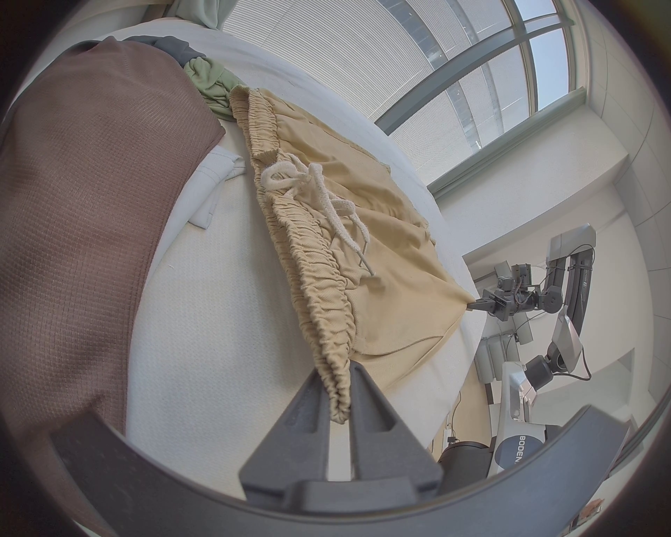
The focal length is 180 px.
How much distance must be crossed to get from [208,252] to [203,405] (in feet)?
0.300

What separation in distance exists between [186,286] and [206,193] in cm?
6.9

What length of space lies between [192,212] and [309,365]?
134mm

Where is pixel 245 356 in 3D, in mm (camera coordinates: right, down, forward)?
(-53, 51, 94)

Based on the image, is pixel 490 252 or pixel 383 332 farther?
pixel 490 252

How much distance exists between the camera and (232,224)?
0.126 metres

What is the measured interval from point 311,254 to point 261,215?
0.258 feet

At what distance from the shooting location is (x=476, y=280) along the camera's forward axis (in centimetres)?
194.2

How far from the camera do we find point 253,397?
8.6 centimetres

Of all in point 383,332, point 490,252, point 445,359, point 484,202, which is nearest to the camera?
point 383,332

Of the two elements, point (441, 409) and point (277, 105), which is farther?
point (441, 409)

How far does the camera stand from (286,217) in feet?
0.343

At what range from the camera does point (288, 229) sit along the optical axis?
100 millimetres

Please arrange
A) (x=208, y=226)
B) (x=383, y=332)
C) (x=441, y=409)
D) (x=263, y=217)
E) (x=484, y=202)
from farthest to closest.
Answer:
(x=484, y=202), (x=441, y=409), (x=383, y=332), (x=263, y=217), (x=208, y=226)

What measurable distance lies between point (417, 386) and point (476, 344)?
0.488 m

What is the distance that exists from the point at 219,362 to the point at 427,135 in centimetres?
188.6

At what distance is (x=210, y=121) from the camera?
0.122m

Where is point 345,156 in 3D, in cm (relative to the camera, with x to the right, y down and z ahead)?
(1.9, -20.6, 29.8)

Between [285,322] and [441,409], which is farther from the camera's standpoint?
[441,409]

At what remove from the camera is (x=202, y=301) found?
0.090 metres

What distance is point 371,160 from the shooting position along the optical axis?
0.410m

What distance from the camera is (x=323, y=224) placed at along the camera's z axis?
0.394 ft

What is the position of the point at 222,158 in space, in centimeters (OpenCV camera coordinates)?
(-9.6, -9.5, 12.4)
